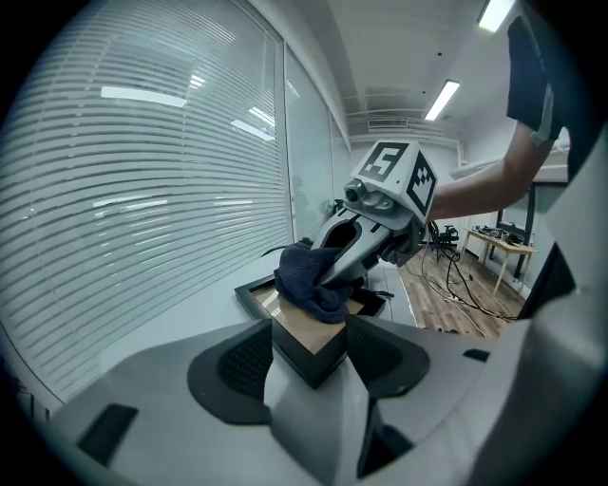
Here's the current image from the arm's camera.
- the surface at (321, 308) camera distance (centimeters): 15.1
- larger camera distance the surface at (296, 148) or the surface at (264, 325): surface at (296, 148)
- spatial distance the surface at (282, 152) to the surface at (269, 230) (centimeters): 41.6
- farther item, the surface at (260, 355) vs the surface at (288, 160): surface at (288, 160)
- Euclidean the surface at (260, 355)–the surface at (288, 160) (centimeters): 82.1
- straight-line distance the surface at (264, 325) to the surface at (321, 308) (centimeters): 7.5
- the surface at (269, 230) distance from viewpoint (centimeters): 63.6
